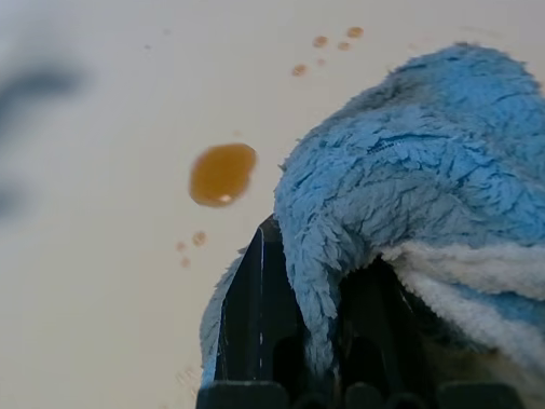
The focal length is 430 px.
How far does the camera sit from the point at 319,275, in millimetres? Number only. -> 85
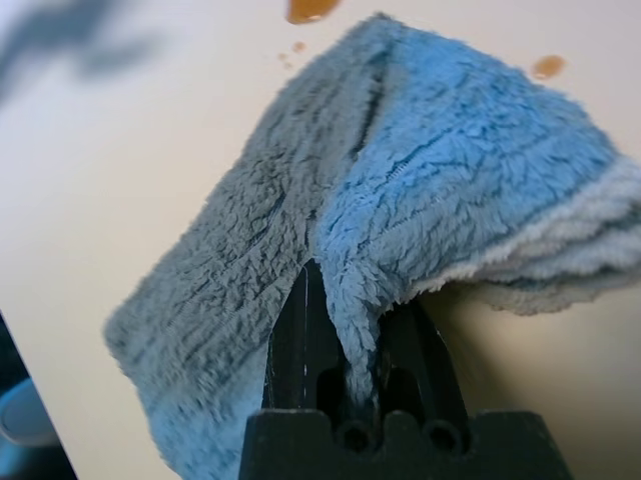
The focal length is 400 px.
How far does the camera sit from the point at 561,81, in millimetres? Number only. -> 115
